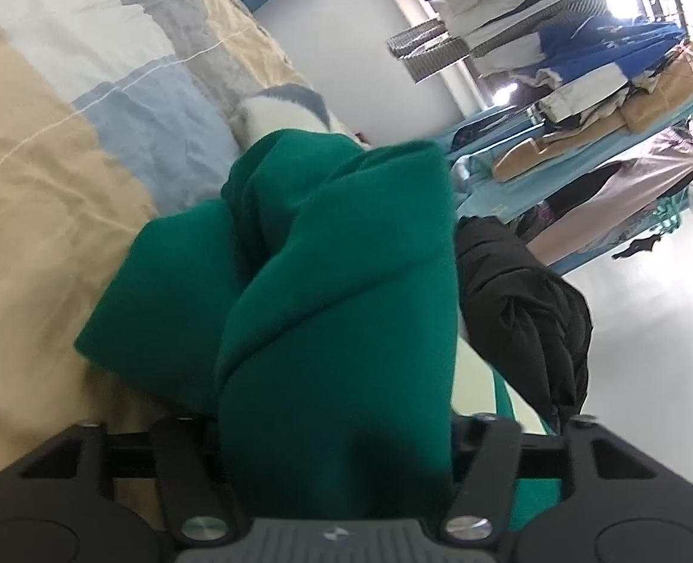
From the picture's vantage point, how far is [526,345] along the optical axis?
0.419 metres

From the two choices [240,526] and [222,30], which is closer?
[240,526]

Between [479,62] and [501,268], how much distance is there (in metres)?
1.249

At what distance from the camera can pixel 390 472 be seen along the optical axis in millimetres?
87

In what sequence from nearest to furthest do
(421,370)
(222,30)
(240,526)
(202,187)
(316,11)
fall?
(240,526)
(421,370)
(202,187)
(222,30)
(316,11)

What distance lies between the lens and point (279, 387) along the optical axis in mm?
89

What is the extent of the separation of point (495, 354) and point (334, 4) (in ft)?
6.532

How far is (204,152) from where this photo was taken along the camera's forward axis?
230 millimetres

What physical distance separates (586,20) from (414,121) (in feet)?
3.773

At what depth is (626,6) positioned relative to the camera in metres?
1.259

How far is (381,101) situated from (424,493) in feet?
7.668

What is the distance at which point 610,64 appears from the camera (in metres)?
1.021

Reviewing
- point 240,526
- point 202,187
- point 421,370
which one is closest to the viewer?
point 240,526

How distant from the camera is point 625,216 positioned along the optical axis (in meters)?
1.380

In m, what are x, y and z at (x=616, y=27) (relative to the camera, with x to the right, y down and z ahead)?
(0.921, -0.869, 1.144)

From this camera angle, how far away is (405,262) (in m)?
0.091

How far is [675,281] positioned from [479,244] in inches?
67.43

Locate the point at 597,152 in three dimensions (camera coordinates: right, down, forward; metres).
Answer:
(0.863, -0.449, 1.330)

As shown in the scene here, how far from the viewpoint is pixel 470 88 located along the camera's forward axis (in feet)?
6.799

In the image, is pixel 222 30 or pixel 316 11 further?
pixel 316 11

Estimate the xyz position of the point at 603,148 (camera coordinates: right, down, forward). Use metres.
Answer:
(0.885, -0.462, 1.320)

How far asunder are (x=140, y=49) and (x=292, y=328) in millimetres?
235

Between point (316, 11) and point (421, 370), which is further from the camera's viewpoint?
point (316, 11)
